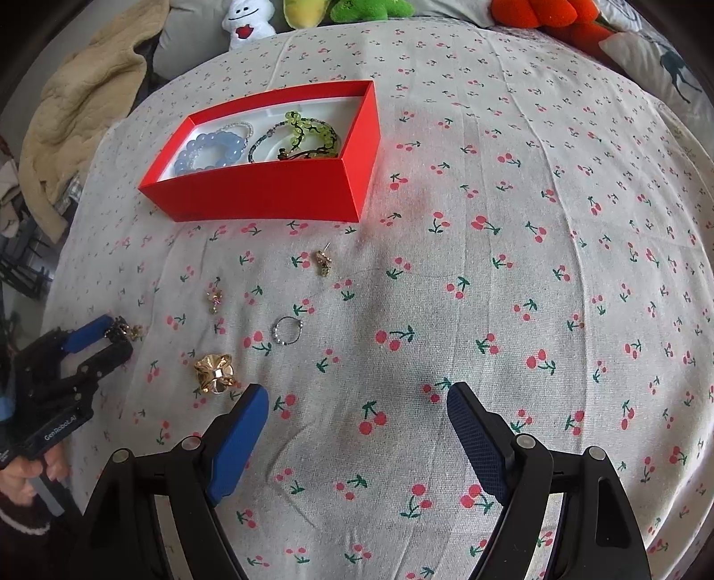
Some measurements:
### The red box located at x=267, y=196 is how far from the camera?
0.153 meters or so.

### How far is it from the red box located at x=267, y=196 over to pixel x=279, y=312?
I'd say 0.073 meters.

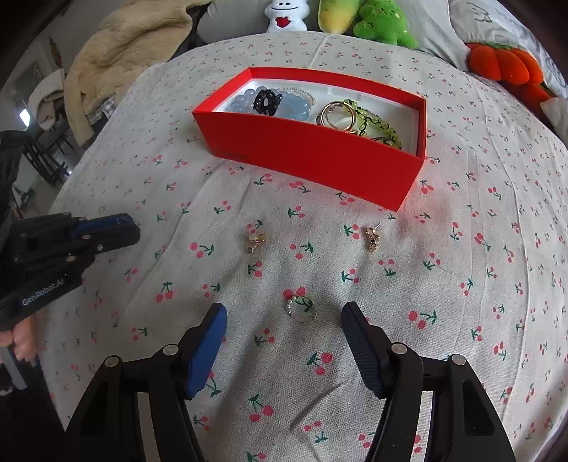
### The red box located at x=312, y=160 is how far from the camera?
0.143 meters or so.

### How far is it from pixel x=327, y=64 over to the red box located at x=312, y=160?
I'd say 0.256 meters.

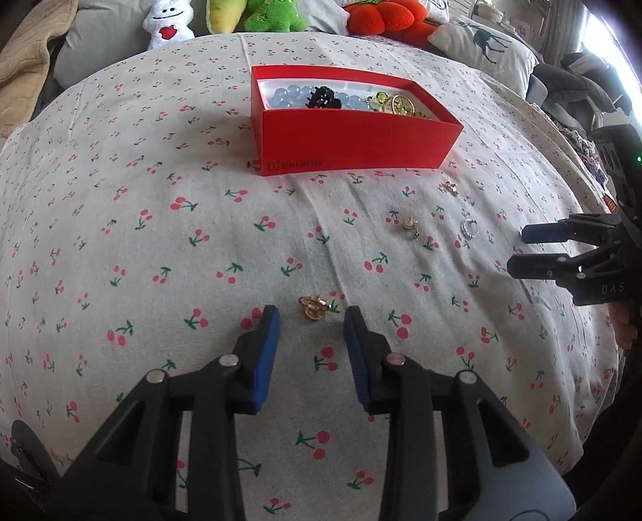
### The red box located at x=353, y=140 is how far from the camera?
0.165 meters or so.

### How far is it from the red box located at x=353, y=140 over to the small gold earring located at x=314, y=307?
I'd say 0.121 meters.

